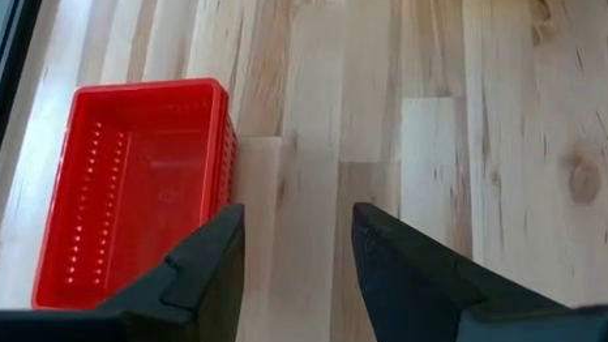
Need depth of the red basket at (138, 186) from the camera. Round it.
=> 32 centimetres
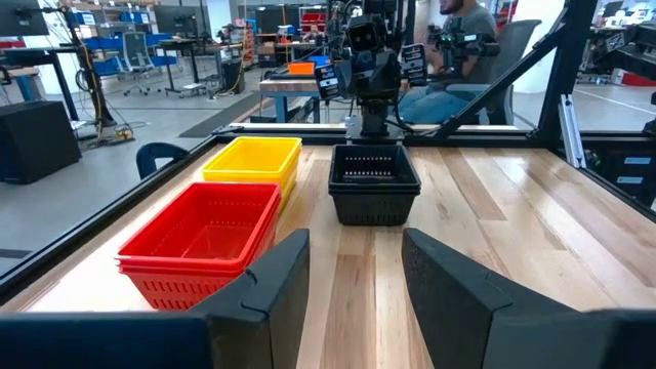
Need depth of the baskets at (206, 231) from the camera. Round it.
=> 41 centimetres
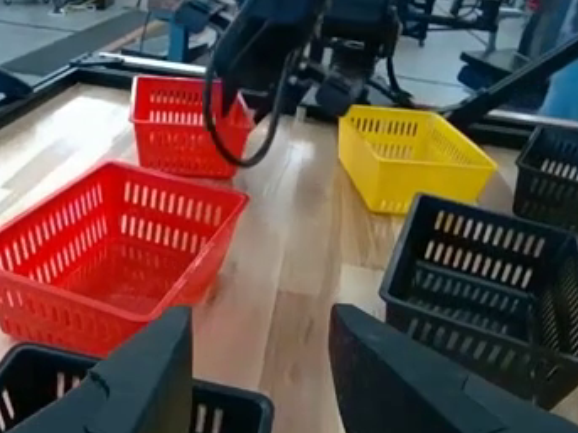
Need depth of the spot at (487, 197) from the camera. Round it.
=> 59 centimetres
